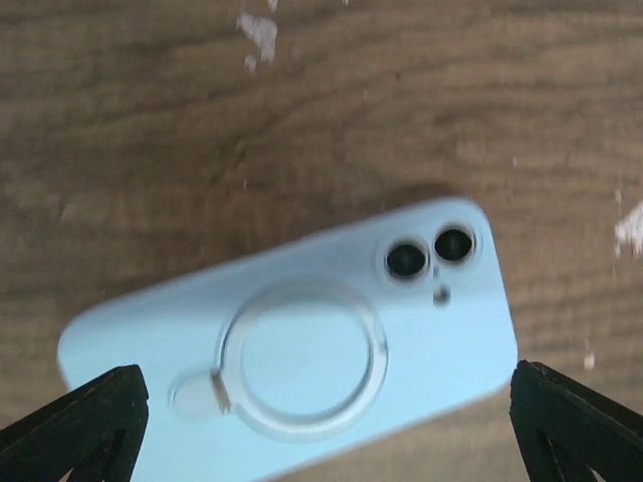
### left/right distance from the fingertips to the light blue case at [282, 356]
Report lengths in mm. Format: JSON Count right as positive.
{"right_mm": -15}

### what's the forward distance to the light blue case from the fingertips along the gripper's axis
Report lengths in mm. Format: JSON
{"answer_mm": 33}

